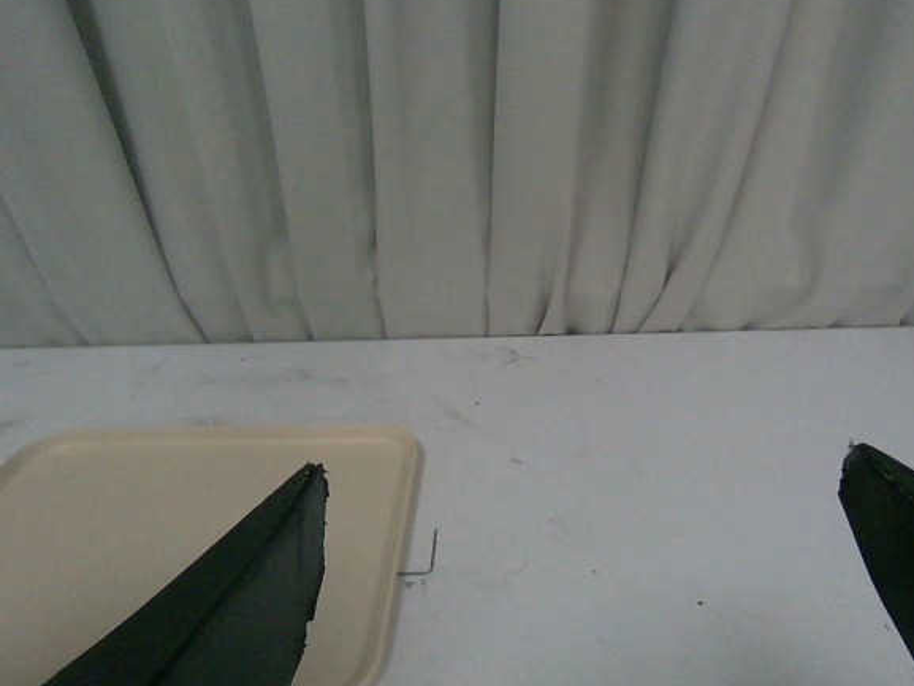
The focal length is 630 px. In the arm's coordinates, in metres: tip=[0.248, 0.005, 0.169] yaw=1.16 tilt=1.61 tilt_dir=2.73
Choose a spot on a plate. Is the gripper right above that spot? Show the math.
Plate: at (159, 525)
Where the gripper would land: below the image
Offset right in the image ≈ -0.247 m
Offset up in the image ≈ 0.231 m
Image right, in the arm's axes = (cos(yaw), sin(yaw)) = (cos(1.16), sin(1.16)) = (0.399, 0.917)
Image up, in the arm's axes = (-sin(yaw), cos(yaw)) = (-0.917, 0.399)
Move = offset right × image right + offset up × image up = -0.247 × (0.399, 0.917) + 0.231 × (-0.917, 0.399) = (-0.310, -0.134) m
Target = tip + move = (0.248, 0.005) + (-0.310, -0.134) = (-0.062, -0.129) m
Distance to move = √((-0.310)² + (-0.134)²) = 0.338 m
Lined up (within 0.02 m)? 0.338 ≥ 0.02, so no
